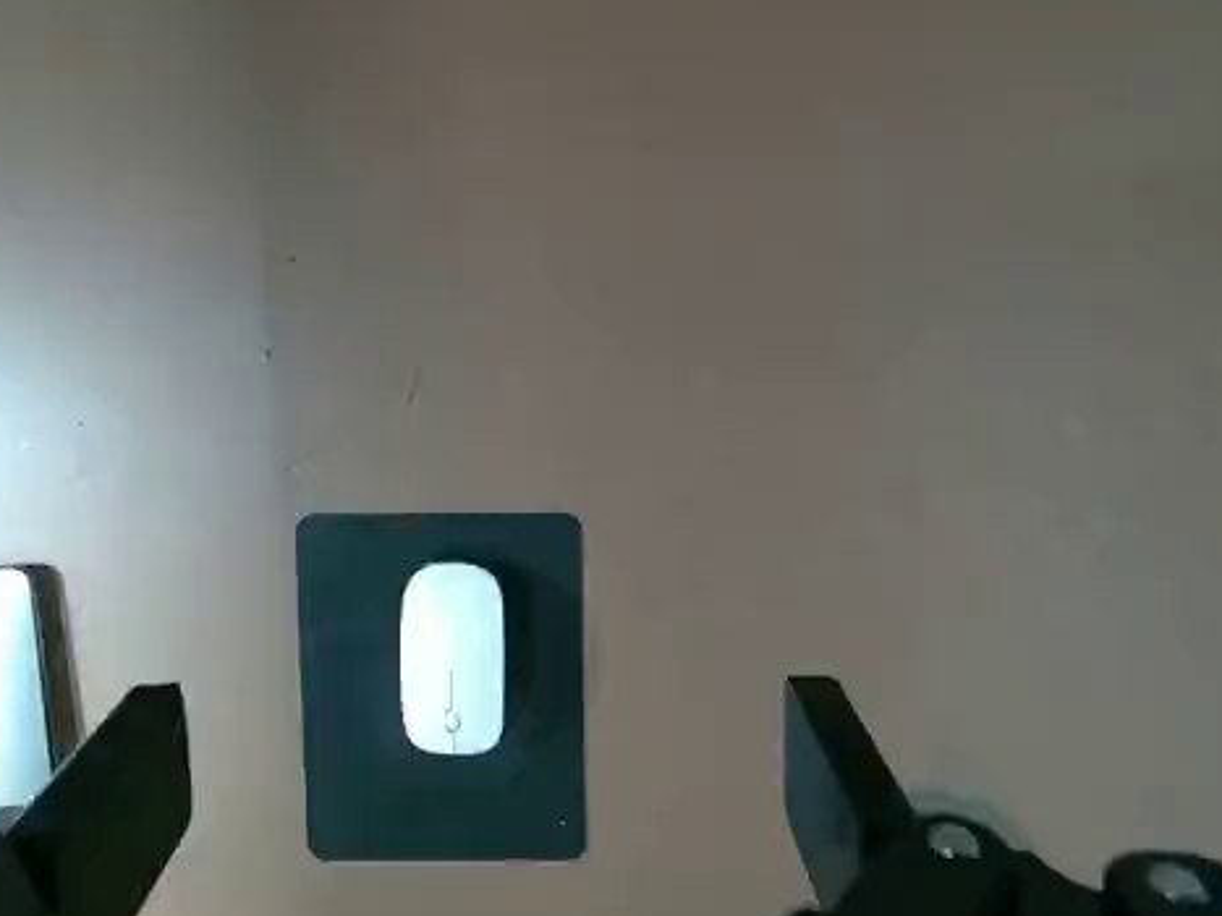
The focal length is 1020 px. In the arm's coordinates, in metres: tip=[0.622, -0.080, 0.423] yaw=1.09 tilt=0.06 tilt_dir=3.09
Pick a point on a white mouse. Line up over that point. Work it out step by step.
White mouse: pixel (451, 600)
Where the gripper would land: (557, 382)
Error right in the image ≈ -0.059 m
Error up in the image ≈ -0.120 m
Image right, in the arm's axes = (cos(yaw), sin(yaw)) = (cos(1.09), sin(1.09)) = (0.462, 0.887)
Image up, in the arm's axes = (-sin(yaw), cos(yaw)) = (-0.887, 0.462)
Move = error right · image right + error up · image up = -0.059 · (0.462, 0.887) + (-0.120) · (-0.887, 0.462) = (0.079, -0.108) m
Target = tip + move = (0.622, -0.080) + (0.079, -0.108) = (0.701, -0.188) m
Length of the move = √(0.079² + (-0.108)²) = 0.134 m
Lined up before moving (within 0.02 m)? 0.134 ≥ 0.02, so no
